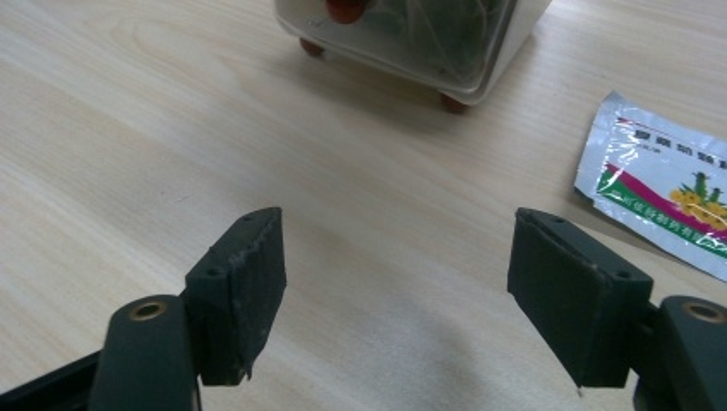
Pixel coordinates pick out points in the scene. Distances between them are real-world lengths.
the spot at (120, 216) ↔ the spot at (487, 119) distance	0.18 m
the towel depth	no towel visible
the loose packet camera depth	0.16 m
